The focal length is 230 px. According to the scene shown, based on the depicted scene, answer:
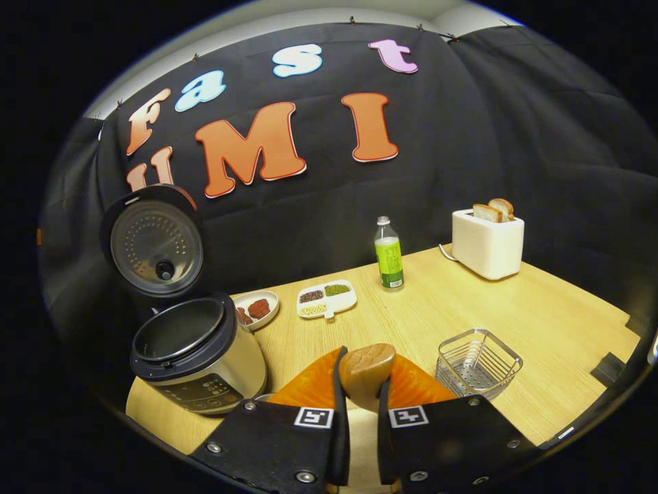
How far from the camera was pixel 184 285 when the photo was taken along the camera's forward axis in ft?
1.202

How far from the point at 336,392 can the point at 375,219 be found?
2.363 ft

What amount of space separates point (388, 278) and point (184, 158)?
2.796 ft

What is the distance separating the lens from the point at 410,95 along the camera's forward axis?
0.600 meters

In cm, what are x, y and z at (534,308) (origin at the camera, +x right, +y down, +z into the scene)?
(40.7, 14.0, 27.3)

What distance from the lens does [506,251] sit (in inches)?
14.84

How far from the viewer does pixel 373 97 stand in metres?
0.603

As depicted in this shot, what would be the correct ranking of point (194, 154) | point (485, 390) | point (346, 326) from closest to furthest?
point (485, 390) < point (346, 326) < point (194, 154)

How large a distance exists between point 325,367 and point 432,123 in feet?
2.954

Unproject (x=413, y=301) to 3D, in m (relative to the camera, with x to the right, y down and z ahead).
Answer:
(0.195, 0.145, 0.468)

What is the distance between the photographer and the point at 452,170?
0.702m

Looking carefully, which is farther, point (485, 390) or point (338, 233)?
point (338, 233)

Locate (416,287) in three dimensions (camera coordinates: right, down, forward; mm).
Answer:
(225, 121, 526)

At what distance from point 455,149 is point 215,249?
3.362ft

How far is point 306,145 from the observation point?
2.158ft

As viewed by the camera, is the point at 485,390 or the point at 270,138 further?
the point at 270,138

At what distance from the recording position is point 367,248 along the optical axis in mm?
788

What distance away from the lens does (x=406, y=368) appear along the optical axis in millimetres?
96

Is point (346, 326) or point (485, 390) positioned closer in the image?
point (485, 390)

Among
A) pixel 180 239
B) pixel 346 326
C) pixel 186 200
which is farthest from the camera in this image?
pixel 346 326

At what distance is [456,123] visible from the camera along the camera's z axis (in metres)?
0.635

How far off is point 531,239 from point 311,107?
102.9 cm

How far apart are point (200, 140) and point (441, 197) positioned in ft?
3.104
